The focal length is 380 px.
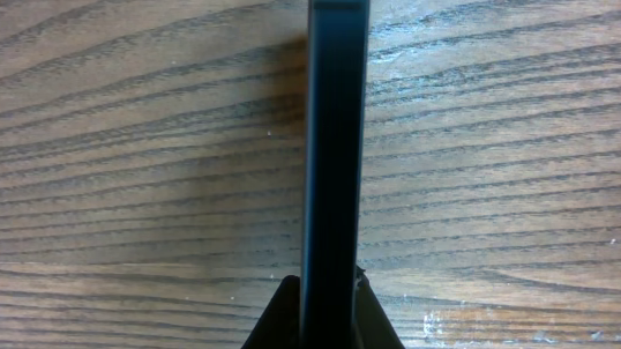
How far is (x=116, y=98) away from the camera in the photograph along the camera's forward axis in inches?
5.52

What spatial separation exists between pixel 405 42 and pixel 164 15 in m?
0.087

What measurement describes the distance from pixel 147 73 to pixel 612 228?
0.619 ft

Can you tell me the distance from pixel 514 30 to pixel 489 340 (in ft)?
0.407

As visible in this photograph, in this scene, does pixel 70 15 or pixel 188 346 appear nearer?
pixel 70 15

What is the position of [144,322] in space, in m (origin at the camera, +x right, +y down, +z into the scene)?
(-0.071, 0.064, 0.162)

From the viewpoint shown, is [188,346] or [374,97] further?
[188,346]

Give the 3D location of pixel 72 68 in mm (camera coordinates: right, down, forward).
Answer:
(-90, -40, 138)

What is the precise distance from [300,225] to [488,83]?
8.8cm

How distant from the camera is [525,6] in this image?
5.07 inches

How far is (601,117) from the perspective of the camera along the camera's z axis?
13.7 centimetres

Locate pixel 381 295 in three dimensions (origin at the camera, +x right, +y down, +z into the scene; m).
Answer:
(0.029, 0.050, 0.156)

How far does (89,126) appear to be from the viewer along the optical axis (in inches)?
5.63

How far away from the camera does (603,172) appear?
0.142m

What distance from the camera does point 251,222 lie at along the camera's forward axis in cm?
15.0

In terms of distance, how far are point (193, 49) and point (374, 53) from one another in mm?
66

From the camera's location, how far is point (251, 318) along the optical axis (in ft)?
0.526

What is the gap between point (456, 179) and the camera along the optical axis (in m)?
0.144

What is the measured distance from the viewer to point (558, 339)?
15.9 cm

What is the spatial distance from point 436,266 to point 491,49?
0.085m
